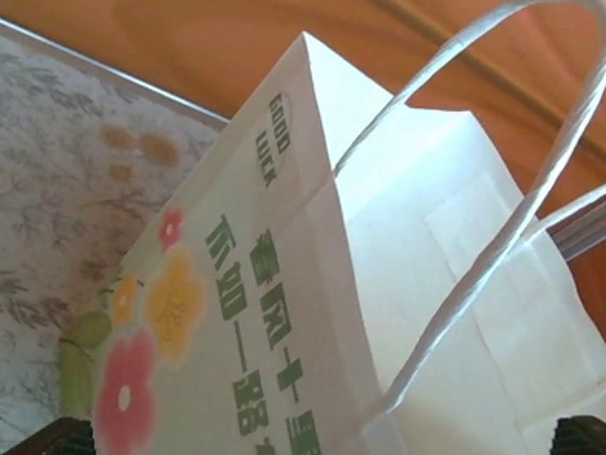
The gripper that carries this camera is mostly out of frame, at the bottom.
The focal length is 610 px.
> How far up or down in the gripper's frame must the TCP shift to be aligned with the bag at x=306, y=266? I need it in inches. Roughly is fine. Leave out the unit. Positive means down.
1
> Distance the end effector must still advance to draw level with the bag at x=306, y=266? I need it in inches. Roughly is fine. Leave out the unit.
4
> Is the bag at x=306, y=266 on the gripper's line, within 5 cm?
Yes.
